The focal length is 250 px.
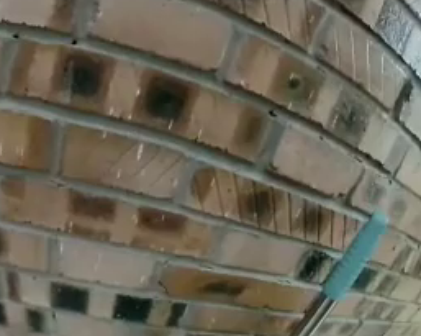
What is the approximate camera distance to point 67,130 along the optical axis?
20.8cm

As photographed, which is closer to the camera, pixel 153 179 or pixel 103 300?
pixel 153 179

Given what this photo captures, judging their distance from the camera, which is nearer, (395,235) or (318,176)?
(318,176)

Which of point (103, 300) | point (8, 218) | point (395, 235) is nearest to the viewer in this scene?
point (8, 218)

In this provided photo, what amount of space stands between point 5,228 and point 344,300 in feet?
1.64

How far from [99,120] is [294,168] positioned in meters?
0.19

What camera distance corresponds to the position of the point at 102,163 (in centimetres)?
22.2

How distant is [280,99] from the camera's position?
0.781 ft

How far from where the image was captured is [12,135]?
197 millimetres

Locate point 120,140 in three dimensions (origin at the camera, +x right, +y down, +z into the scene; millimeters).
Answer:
(-79, -27, 220)

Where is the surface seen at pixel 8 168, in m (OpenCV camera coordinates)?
(-0.188, -0.013, 0.202)

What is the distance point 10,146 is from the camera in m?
0.20

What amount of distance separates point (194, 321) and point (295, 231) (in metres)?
0.19

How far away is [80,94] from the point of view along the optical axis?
0.20m

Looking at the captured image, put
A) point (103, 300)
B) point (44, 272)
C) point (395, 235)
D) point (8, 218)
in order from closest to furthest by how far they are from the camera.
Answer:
point (8, 218) → point (44, 272) → point (103, 300) → point (395, 235)

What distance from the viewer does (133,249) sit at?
24.9 cm

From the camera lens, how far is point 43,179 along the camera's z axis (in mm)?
212

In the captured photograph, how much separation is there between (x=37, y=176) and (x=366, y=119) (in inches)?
13.38

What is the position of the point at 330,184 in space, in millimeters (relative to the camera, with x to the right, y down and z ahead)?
(136, 13, 274)

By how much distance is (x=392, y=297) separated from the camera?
0.38m

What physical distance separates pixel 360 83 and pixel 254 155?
0.455ft

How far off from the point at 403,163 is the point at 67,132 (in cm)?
38.1

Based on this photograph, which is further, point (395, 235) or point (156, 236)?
point (395, 235)
